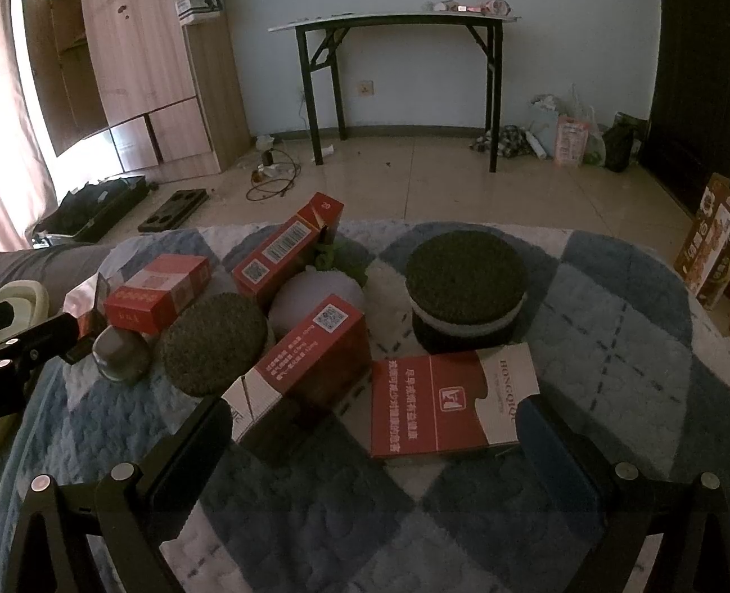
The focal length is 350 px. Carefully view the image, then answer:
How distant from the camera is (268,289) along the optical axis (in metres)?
0.250

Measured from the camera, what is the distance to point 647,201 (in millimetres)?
1665

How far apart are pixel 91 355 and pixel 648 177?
10.179 ft

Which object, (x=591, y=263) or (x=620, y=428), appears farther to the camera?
(x=591, y=263)

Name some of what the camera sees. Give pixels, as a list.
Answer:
- white ball (313, 296)

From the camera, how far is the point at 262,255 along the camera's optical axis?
25.4 centimetres

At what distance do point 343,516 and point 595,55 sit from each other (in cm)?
284.2

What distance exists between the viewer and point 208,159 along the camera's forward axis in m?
2.174

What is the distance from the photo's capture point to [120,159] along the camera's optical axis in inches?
83.82

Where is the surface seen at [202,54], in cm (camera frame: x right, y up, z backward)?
(-108.3, 159.4, -174.0)

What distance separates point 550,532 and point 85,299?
493 mm

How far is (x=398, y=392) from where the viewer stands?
207 millimetres

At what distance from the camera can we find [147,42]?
1.482m

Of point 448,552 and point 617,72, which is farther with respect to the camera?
point 617,72

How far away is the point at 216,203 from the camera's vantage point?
1.954 metres

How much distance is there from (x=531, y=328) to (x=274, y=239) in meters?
0.212

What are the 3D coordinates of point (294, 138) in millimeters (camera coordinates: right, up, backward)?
(-567, 1260, -2574)

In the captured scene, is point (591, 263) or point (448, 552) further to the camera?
point (591, 263)
